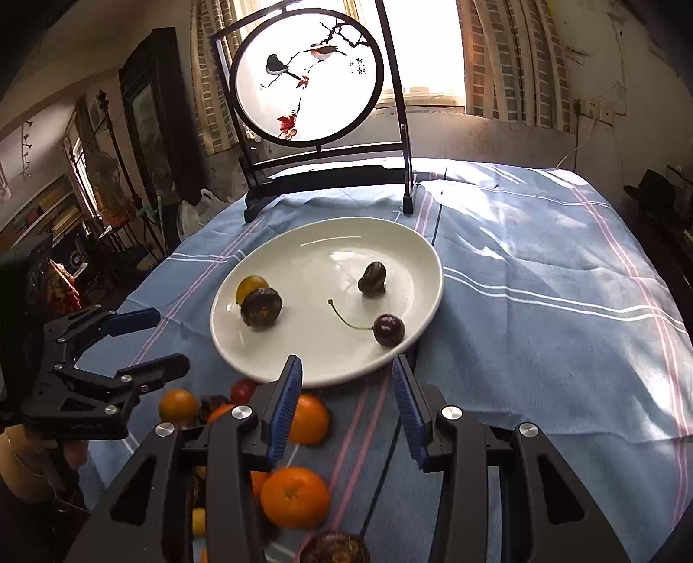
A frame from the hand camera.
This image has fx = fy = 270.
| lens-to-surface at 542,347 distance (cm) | 19.7 |
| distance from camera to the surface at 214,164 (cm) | 139.5 |
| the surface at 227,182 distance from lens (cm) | 137.9 |
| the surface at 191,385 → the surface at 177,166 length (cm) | 156.1 |
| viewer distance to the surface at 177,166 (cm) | 121.7 |
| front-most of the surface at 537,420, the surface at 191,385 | surface at 537,420 |
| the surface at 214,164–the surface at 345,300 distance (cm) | 162.8 |
